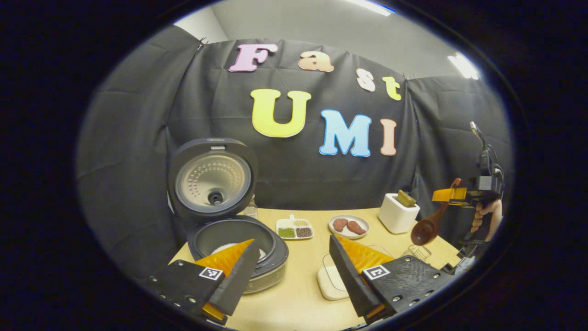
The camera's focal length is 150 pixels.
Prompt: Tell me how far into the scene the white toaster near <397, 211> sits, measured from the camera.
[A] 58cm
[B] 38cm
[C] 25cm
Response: A

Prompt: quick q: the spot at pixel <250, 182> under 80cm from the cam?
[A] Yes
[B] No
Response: A

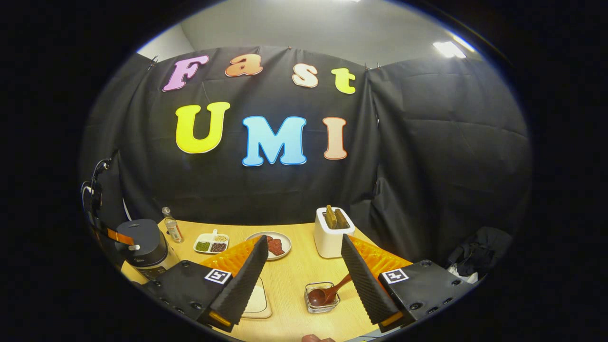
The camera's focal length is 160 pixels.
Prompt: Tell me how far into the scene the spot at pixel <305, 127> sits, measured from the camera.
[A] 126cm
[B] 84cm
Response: B

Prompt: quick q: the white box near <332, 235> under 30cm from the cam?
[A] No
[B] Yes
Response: A

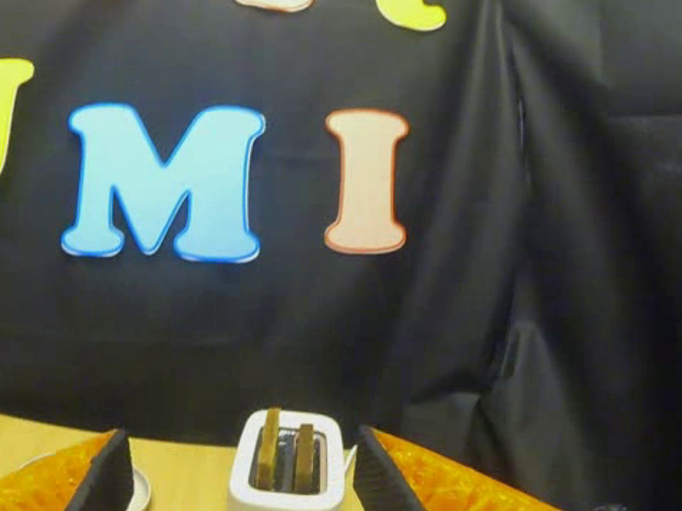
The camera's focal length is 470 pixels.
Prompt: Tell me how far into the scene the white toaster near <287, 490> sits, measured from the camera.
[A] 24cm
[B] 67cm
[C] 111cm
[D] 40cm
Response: D

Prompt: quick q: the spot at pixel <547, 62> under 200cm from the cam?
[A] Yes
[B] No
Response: A

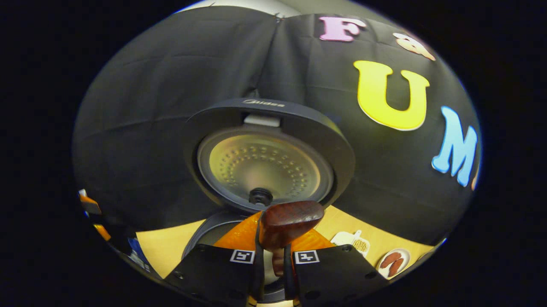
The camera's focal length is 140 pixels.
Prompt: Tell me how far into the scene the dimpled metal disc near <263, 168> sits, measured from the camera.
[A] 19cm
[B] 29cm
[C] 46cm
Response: A

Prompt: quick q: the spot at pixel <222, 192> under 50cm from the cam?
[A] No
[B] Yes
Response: B

